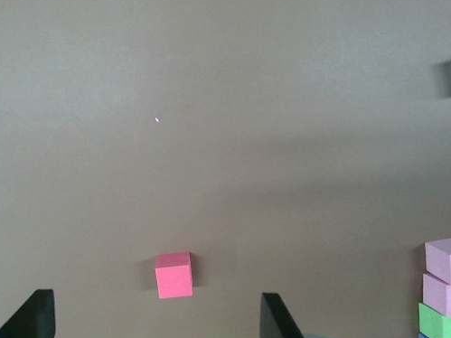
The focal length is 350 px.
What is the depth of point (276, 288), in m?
0.682
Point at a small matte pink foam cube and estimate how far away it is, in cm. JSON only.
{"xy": [173, 276], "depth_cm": 61.9}
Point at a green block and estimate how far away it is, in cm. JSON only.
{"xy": [446, 330], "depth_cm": 63.4}
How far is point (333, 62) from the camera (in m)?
0.598
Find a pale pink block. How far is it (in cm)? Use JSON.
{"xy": [445, 253], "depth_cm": 61.7}
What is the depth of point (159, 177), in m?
0.640
